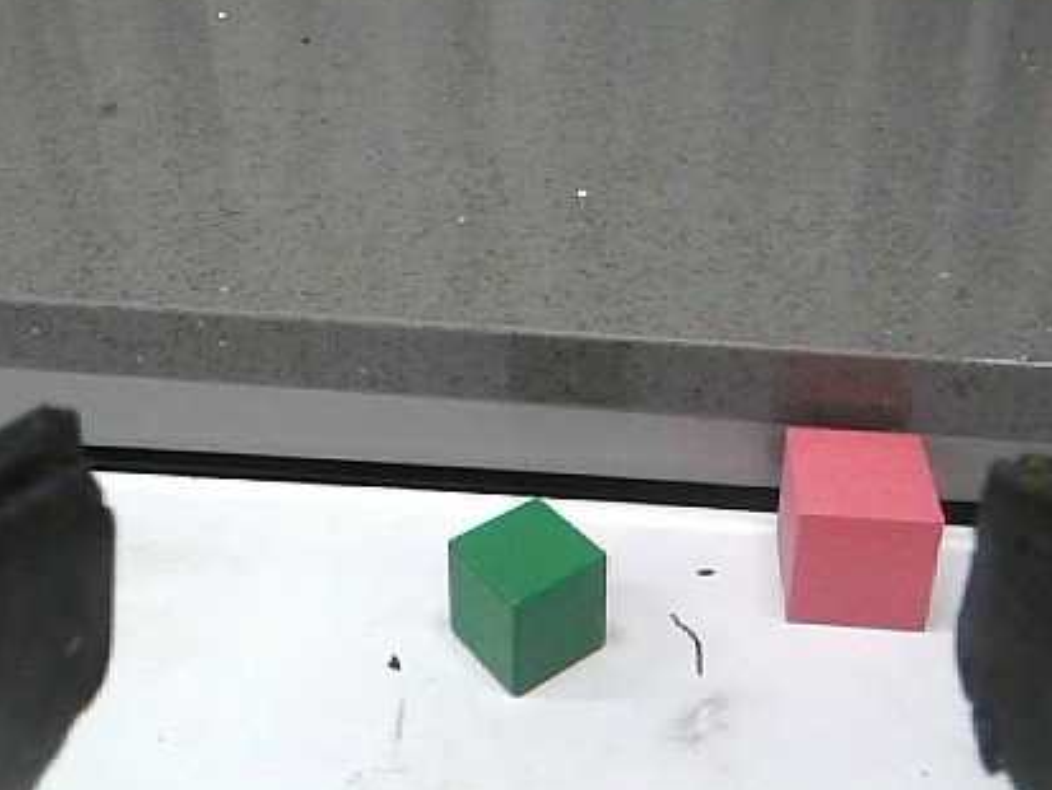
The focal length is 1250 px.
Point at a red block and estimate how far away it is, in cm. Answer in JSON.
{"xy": [862, 518], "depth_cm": 51.7}
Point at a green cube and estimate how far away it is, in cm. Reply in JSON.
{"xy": [523, 572], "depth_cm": 50.1}
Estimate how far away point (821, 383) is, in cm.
57.4
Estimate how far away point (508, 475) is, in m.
0.625
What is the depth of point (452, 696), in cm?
50.7
